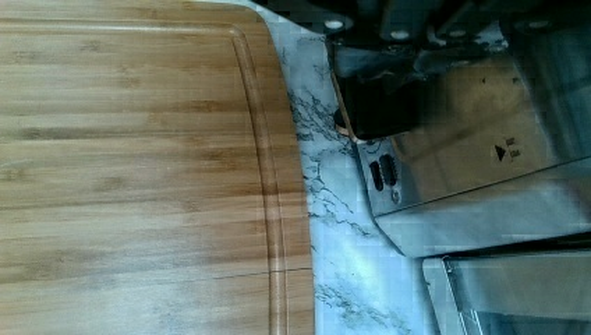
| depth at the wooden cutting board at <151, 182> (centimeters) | 24 |
